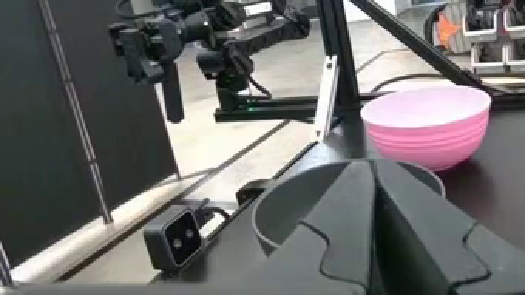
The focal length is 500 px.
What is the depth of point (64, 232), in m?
2.19
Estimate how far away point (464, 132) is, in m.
0.54
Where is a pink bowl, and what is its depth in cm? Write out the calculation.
Pixel: (420, 133)
Edge pixels: (366, 128), (485, 128)
Span in the image = 485 - 366 = 119 px
True span ≈ 13.1 cm
Depth = focal length · true span / span in the image = 500 · 13.1 / 119 = 55.0 cm
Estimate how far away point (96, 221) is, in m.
2.33
